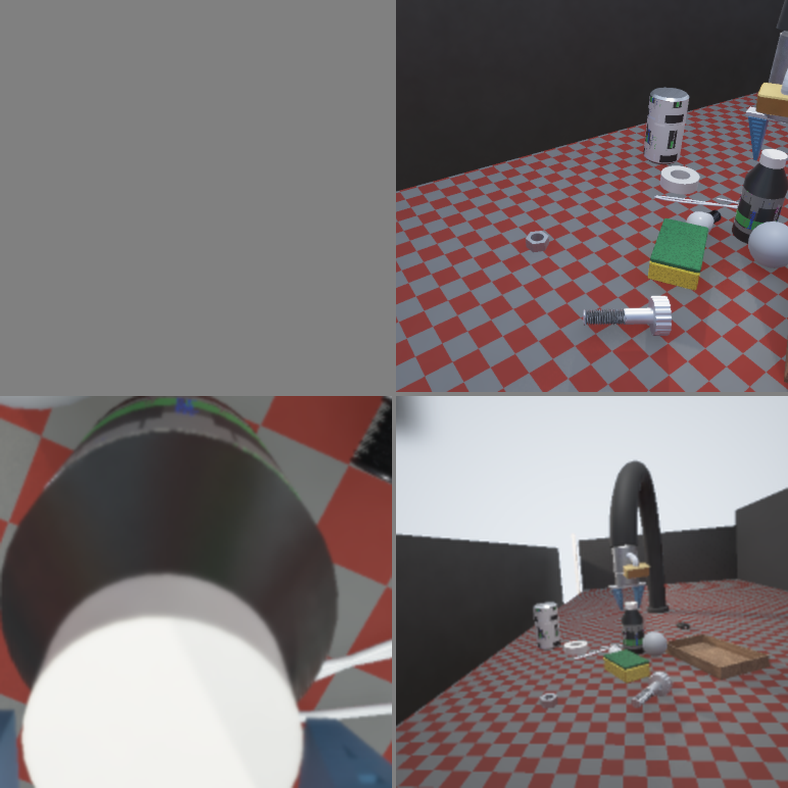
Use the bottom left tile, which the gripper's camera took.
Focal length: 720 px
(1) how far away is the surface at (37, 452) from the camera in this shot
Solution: 187 millimetres
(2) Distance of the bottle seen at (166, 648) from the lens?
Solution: 74 millimetres
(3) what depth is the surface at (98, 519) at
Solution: 95 millimetres
